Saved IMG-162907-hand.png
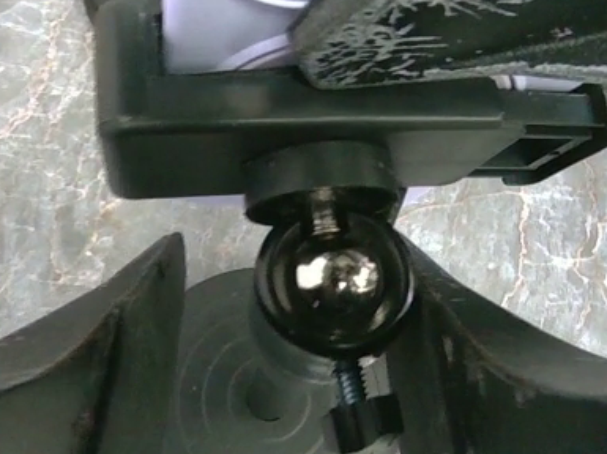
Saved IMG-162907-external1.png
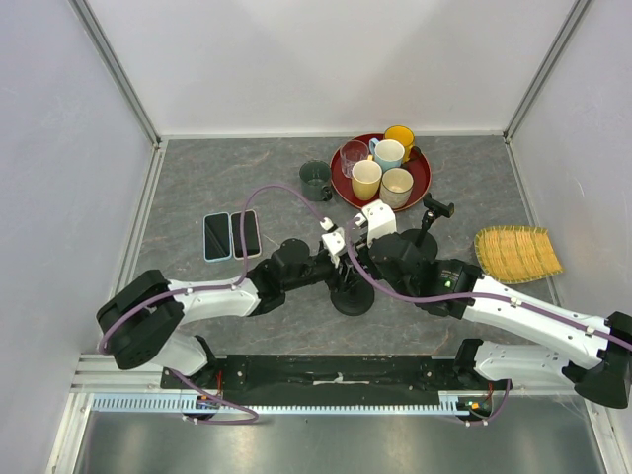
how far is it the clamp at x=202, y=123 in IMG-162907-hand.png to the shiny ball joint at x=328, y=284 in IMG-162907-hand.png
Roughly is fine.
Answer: 32mm
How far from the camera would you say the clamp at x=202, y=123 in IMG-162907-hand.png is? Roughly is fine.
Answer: 90mm
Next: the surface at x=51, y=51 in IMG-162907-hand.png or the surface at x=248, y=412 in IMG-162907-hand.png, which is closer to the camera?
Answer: the surface at x=248, y=412 in IMG-162907-hand.png
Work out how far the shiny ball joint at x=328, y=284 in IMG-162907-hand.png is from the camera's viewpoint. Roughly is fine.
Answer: 100mm
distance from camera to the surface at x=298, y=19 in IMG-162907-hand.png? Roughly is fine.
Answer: 83mm
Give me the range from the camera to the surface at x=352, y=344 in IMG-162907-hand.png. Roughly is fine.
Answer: 94mm
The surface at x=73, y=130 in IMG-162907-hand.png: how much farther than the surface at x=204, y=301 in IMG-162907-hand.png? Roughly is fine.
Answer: 192mm
